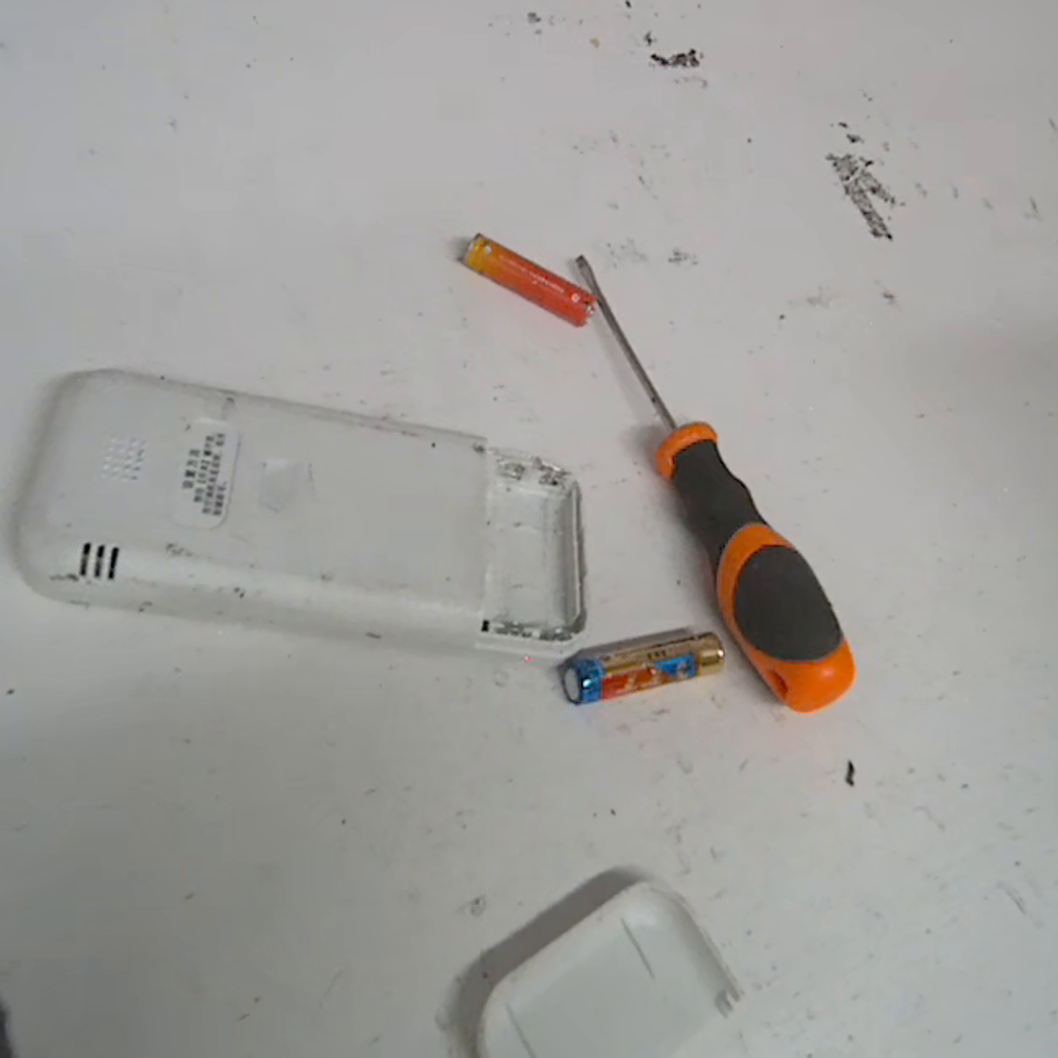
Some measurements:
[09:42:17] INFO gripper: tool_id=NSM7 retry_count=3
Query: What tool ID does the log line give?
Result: The tool ID is NSM7.
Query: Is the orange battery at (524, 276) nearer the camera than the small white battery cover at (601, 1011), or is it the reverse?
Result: Going with the small white battery cover.
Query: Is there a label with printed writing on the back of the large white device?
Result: Yes, there is a label with dark printed writing on it.
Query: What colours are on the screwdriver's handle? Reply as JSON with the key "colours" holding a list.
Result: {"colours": ["orange", "dark grey"]}
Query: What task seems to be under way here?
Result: Someone seems to be changing the batteries in a white remote control.
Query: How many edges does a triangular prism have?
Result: A triangular prism has nine edges.
